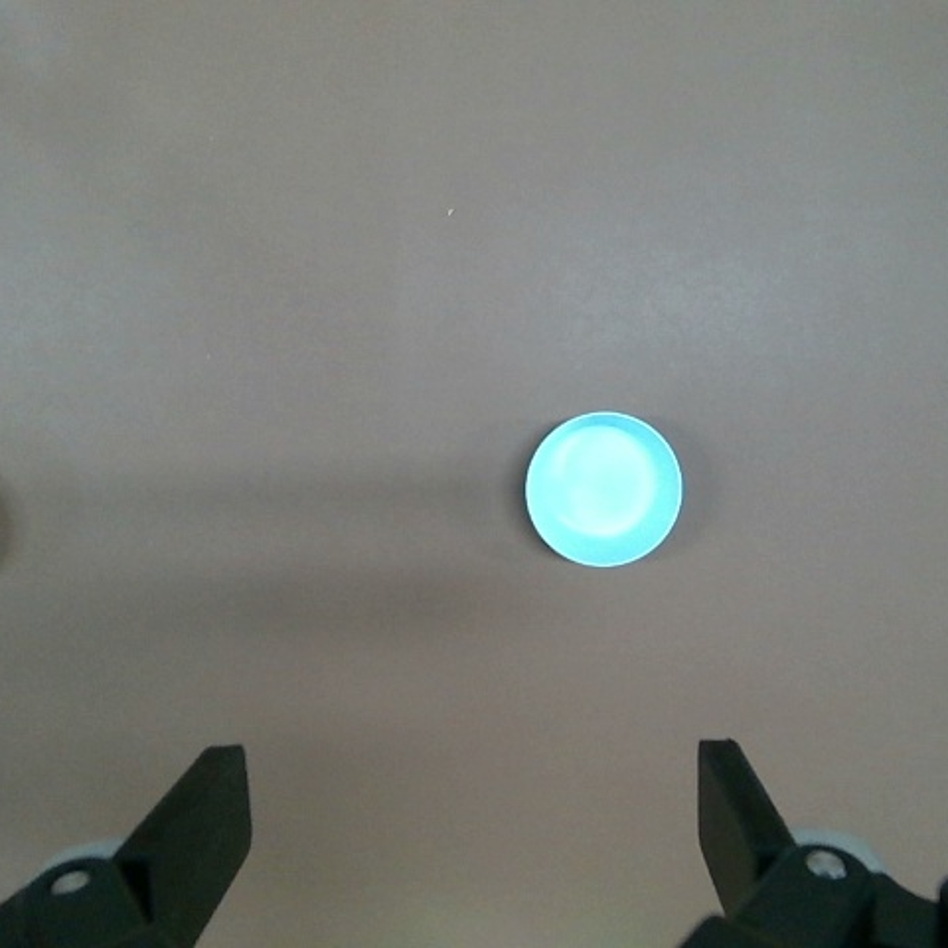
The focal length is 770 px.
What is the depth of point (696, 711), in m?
0.654
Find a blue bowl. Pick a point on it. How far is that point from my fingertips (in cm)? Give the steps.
Where the fingertips would meet: at (474, 755), depth ≈ 16.4 cm
Blue bowl: at (605, 474), depth ≈ 62.1 cm
Ahead = object depth - fingertip depth = 62.1 - 16.4 = 45.7 cm
Right of the fingertips ≈ 7.6 cm
Down from the fingertips ≈ -6.1 cm
Total distance = √(ahead² + right² + down²) = √(45.7² + 7.6² + (-6.1)²) = 46.7 cm
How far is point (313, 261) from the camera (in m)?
0.613
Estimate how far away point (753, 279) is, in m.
0.605
